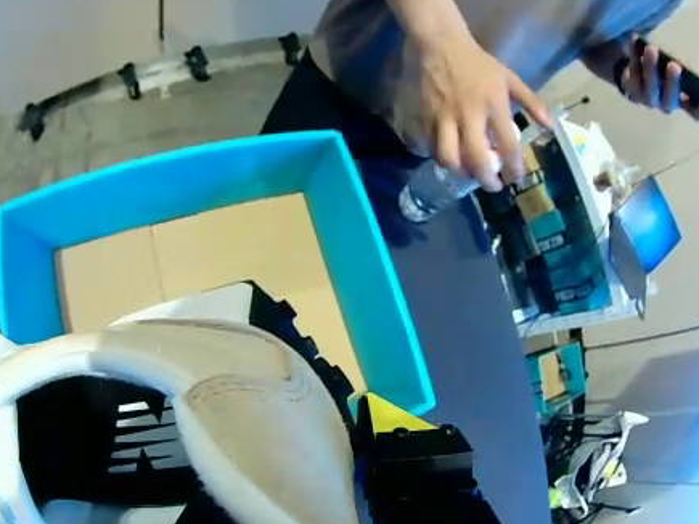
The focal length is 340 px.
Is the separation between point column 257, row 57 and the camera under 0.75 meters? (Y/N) N
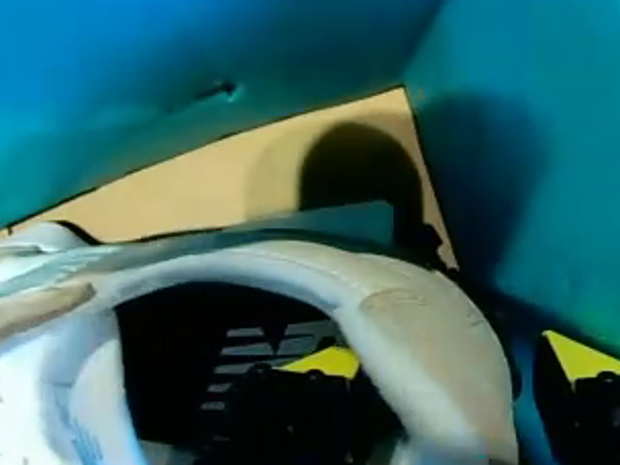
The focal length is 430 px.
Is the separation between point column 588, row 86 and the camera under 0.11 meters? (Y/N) Y
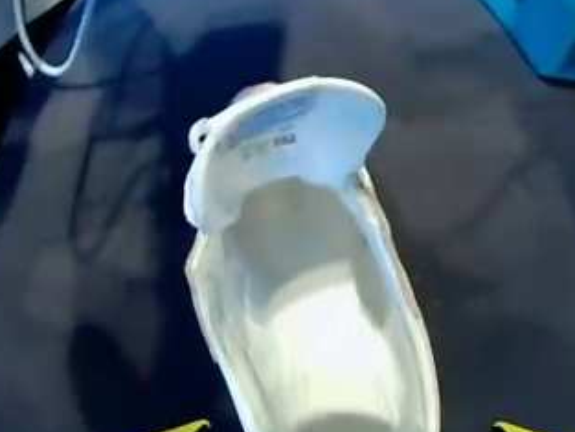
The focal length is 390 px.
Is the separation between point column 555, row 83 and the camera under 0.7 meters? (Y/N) Y
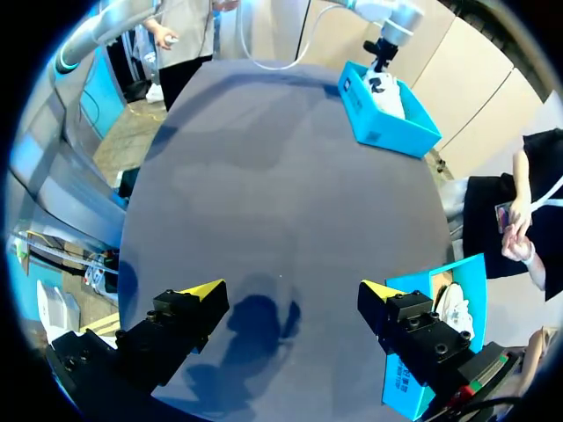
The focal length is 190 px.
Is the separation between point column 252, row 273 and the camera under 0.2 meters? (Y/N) N
